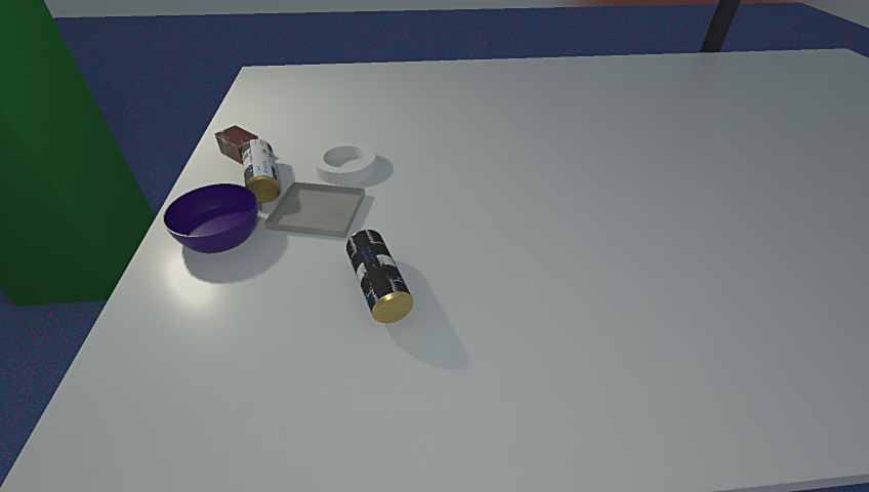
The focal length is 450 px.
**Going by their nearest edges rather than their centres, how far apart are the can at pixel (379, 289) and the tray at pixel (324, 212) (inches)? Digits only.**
2.0

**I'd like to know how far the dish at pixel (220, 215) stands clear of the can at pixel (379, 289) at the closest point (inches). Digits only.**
6.1

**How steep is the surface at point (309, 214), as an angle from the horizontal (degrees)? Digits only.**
0

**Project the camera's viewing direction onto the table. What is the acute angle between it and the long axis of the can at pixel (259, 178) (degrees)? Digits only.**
20

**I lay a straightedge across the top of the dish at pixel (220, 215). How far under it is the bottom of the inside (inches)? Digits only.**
1.5

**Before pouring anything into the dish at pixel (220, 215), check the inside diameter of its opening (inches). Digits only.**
5.0

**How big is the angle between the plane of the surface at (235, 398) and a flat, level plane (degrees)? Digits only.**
0

